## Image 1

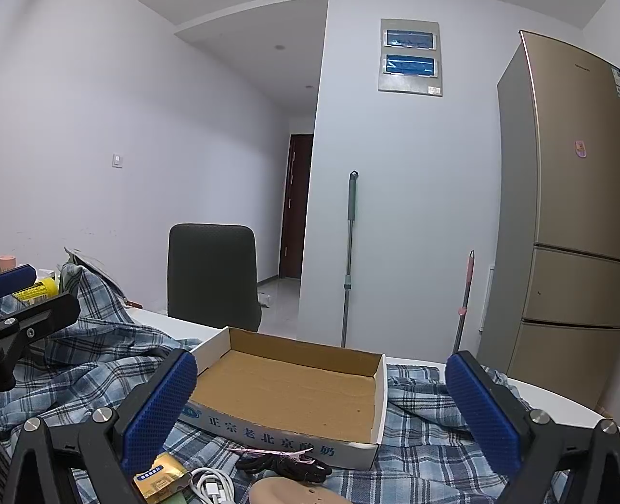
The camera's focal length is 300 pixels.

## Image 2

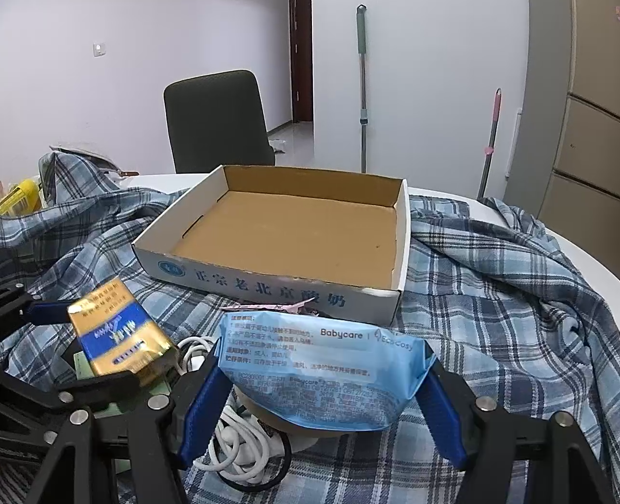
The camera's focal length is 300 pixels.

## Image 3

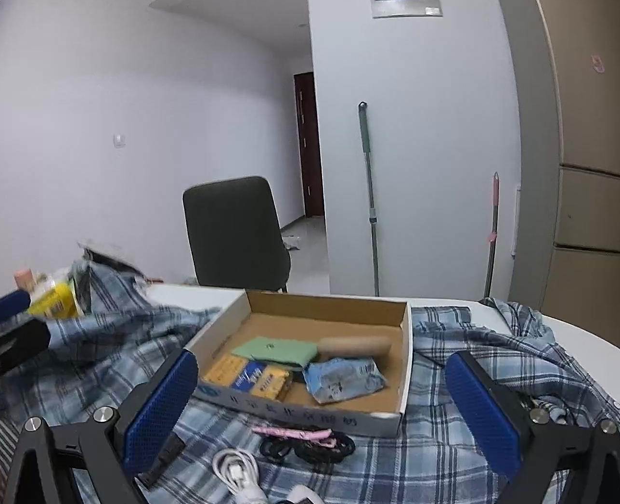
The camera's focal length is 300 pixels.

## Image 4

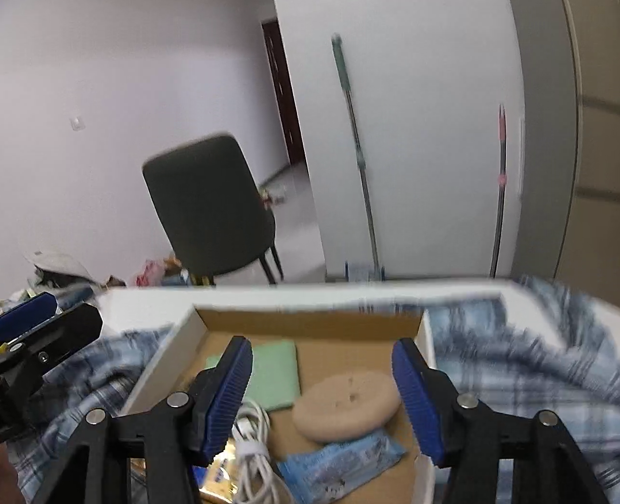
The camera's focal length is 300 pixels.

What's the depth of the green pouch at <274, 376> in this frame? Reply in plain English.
The green pouch at <274, 376> sits 0.25 metres from the camera.
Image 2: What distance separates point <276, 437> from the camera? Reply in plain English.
Relative to the camera, point <276, 437> sits at a depth of 0.13 metres.
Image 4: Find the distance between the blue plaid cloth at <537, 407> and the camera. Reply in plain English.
The camera sees the blue plaid cloth at <537, 407> at a depth of 0.15 metres.
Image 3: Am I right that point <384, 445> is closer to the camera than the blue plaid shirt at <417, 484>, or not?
no
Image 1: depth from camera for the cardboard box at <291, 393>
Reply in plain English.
The estimated depth of the cardboard box at <291, 393> from the camera is 0.34 metres.
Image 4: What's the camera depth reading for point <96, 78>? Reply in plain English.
Point <96, 78> appears at a camera distance of 1.29 metres.
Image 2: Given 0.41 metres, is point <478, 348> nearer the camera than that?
yes
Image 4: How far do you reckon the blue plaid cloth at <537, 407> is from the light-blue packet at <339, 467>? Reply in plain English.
The blue plaid cloth at <537, 407> and the light-blue packet at <339, 467> are 0.15 metres apart.
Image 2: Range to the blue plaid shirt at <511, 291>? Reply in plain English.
Measured from the camera, the blue plaid shirt at <511, 291> is 0.24 metres away.
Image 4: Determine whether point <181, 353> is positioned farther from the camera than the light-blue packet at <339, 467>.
yes
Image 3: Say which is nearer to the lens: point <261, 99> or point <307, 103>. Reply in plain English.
Measured from the camera, the closer of point <261, 99> and point <307, 103> is point <261, 99>.
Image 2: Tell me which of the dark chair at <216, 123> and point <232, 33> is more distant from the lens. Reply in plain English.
Between the dark chair at <216, 123> and point <232, 33>, the one lying at greater depth is point <232, 33>.
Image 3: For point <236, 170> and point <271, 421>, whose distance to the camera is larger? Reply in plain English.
Seen from the camera, of point <236, 170> and point <271, 421> the further one is point <236, 170>.
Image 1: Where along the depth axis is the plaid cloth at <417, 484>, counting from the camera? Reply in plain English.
Along the camera's viewing axis, the plaid cloth at <417, 484> is 0.18 metres out.
